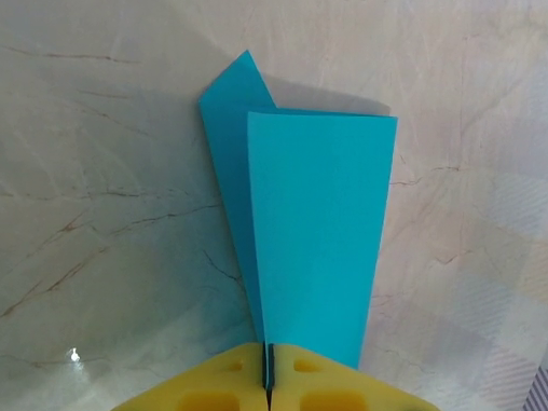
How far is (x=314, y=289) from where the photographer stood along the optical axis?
140mm

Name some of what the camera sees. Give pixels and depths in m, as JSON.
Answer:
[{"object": "paper", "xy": [320, 230], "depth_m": 0.133}]

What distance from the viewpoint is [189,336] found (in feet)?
0.363

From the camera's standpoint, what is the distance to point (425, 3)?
0.142m

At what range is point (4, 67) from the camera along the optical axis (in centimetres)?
6.6

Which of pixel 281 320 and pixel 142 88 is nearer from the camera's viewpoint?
pixel 142 88

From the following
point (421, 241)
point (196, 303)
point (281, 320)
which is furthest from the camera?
point (421, 241)

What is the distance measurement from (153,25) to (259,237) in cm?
5.9

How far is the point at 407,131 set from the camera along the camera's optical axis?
15.7cm

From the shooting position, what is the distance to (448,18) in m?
0.155

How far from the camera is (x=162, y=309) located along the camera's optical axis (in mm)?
102

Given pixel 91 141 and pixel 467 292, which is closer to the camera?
pixel 91 141

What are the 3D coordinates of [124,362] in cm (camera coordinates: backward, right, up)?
(-9.9, -3.5, -3.7)

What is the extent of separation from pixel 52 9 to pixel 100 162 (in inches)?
1.08

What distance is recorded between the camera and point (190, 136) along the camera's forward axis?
9.4cm

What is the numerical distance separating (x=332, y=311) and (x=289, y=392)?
8.6 cm

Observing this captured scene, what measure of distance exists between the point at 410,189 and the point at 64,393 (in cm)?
13.8

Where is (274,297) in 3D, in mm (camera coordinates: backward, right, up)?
(-127, 0, -28)
